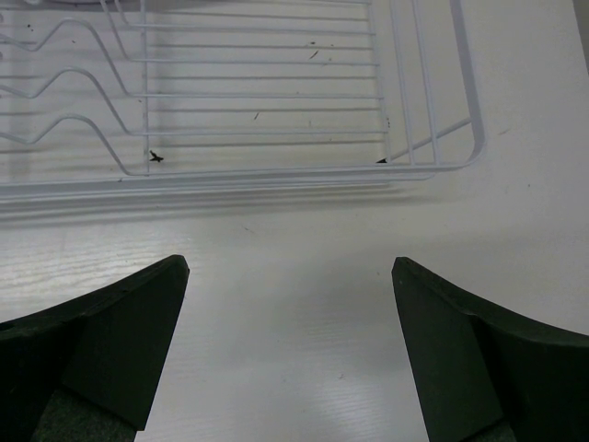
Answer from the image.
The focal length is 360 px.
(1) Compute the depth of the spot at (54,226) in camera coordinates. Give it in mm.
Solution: About 271 mm.
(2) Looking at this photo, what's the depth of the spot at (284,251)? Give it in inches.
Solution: 11.7 in, roughly.
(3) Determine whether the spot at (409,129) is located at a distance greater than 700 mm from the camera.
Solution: No
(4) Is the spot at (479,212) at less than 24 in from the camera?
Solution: Yes
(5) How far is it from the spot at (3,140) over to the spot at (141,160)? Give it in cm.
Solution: Straight line: 10.2 cm.
